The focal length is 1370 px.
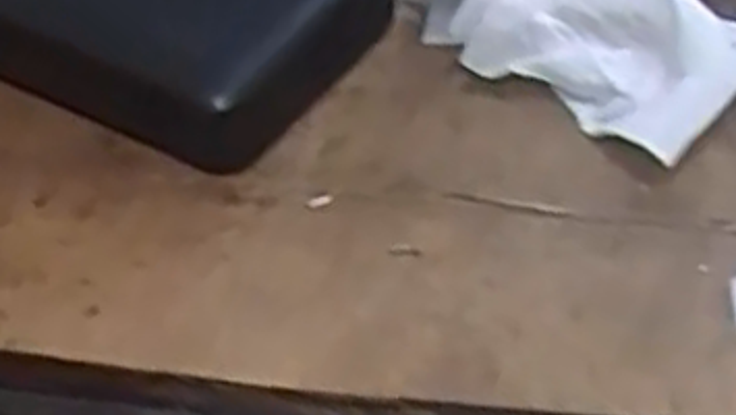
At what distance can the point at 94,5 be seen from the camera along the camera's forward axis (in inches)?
14.21

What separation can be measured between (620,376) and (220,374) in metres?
0.084

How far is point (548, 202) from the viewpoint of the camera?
31.6 centimetres

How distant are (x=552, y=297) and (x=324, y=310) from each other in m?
0.050

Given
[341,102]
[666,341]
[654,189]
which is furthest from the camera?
[341,102]

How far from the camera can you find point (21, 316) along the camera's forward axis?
31.5 centimetres

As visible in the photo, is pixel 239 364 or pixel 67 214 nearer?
pixel 239 364

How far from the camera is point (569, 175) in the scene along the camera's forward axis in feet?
1.054

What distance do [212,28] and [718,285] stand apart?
5.60 inches

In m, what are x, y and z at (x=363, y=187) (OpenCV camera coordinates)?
(-0.001, -0.005, 0.328)

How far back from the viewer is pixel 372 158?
33.3 cm

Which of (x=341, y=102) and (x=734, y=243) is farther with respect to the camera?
(x=341, y=102)

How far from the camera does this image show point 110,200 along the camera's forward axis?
0.334 metres

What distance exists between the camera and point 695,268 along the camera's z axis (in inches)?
11.66

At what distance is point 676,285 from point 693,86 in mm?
49

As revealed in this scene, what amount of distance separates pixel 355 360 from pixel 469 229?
43 millimetres

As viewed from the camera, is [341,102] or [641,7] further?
[341,102]

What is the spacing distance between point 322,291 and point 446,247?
29 mm

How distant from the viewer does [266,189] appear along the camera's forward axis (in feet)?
1.087

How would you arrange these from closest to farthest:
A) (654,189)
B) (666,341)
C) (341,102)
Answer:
(666,341) → (654,189) → (341,102)

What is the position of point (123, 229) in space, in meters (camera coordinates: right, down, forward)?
(-0.057, 0.005, 0.328)

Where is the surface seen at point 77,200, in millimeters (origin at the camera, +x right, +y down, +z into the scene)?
(-69, -2, 337)

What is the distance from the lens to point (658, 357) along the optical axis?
0.280 meters
